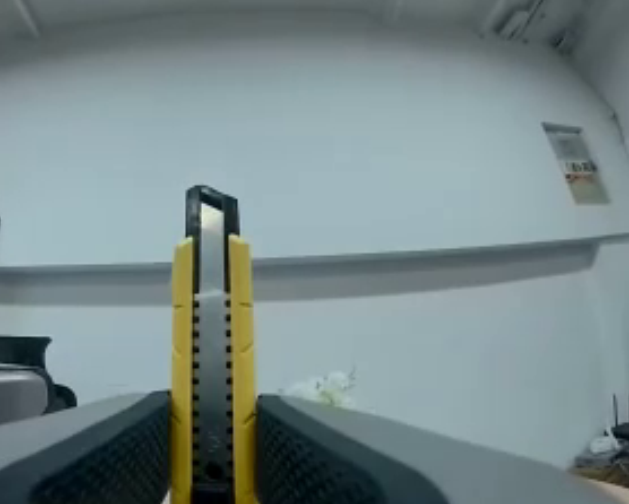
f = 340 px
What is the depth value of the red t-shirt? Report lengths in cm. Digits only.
Not in frame

Estimate the distance from the camera to the yellow knife. Report lengths in cm. Digits only.
10

